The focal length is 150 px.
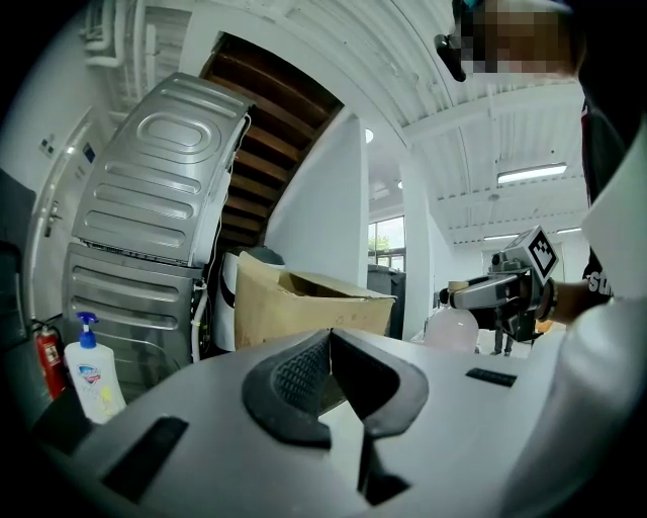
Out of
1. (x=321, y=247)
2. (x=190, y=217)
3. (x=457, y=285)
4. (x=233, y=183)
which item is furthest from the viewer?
(x=233, y=183)

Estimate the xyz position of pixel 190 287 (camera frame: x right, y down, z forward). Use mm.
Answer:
(-442, 102, 402)

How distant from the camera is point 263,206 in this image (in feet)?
6.181

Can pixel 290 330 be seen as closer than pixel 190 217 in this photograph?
Yes

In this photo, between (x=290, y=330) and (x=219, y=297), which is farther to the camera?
(x=219, y=297)

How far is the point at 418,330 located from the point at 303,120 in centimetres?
242.3

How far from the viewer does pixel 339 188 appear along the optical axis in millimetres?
1186

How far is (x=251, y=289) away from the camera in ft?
1.542

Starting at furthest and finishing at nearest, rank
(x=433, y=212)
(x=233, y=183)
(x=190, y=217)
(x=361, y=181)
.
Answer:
(x=433, y=212) > (x=233, y=183) > (x=361, y=181) > (x=190, y=217)

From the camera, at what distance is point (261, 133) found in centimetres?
119.2

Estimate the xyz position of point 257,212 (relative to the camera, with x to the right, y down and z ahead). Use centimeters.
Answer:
(-87.2, -56.9, 183.6)

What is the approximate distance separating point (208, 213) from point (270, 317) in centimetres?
45.4

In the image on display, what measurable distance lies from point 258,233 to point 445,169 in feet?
10.112

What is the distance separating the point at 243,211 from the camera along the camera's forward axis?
176.4 centimetres

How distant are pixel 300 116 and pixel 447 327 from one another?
1.888 meters

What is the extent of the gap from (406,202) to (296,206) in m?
1.286

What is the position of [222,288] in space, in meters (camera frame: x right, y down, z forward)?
(-0.802, 0.251, 1.058)

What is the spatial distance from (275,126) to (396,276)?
2053 millimetres

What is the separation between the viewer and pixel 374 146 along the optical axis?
1.847m

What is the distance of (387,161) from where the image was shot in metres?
2.154

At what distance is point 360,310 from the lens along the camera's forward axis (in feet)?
1.649

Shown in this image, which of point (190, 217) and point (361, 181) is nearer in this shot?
point (190, 217)

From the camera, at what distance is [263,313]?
0.395 m
